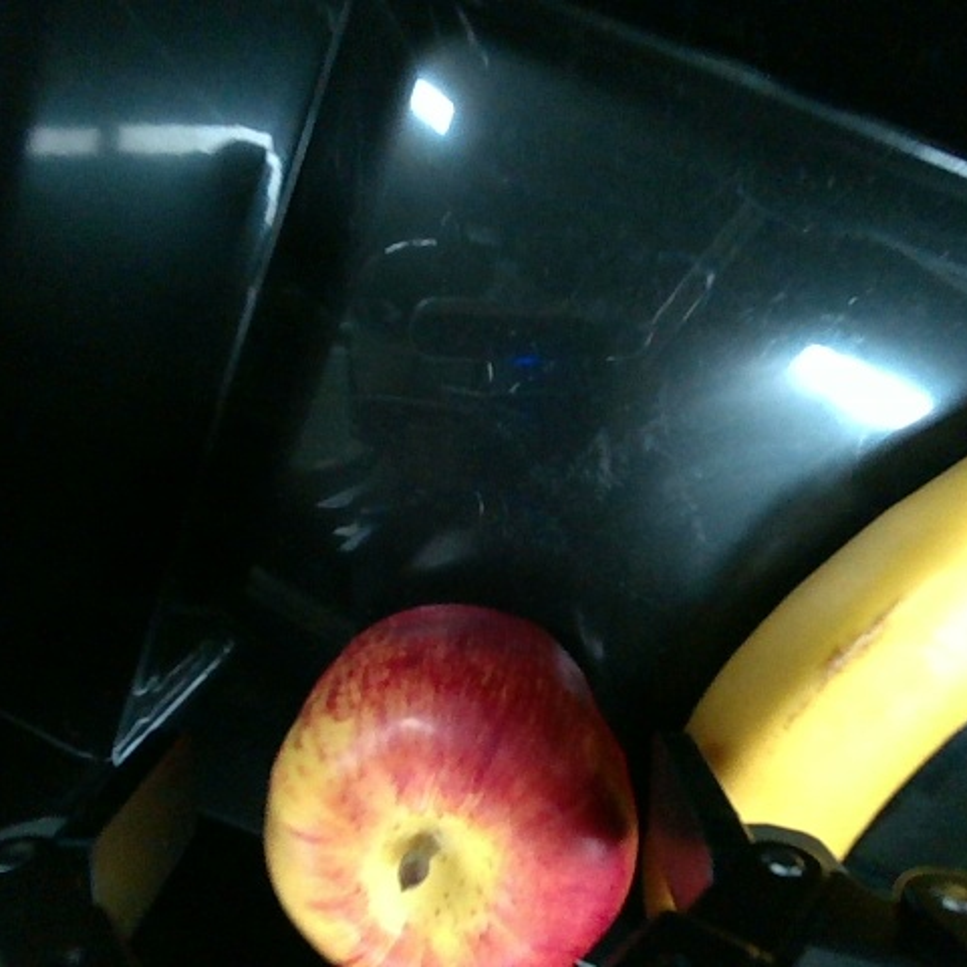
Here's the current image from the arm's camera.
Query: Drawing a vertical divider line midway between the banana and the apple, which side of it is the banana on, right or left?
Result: right
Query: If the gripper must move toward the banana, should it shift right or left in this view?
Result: right
